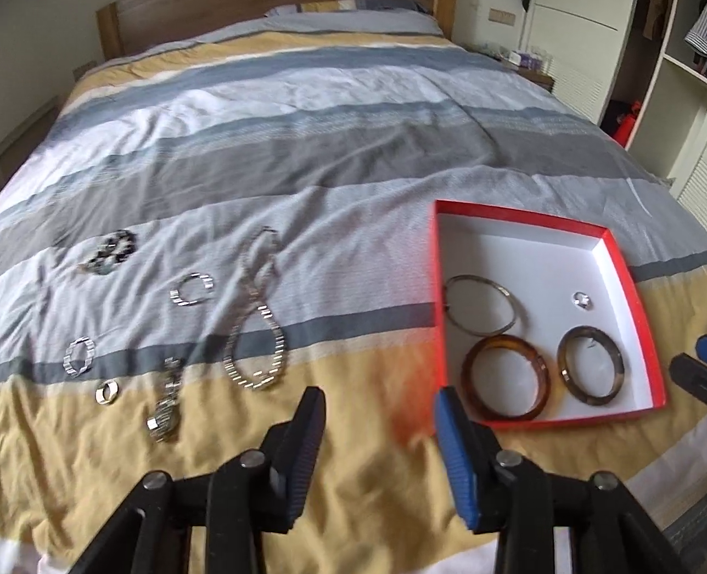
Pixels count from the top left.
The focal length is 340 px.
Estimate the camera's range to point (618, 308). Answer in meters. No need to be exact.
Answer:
around 0.27 meters
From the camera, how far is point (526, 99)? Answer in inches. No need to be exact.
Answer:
around 25 inches
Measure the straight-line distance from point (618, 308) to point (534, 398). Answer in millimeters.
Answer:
around 150 millimeters
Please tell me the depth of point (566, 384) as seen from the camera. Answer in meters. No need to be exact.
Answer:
around 0.23 meters
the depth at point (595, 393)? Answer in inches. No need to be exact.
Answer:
around 9 inches
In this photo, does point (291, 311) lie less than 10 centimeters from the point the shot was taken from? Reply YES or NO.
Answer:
NO
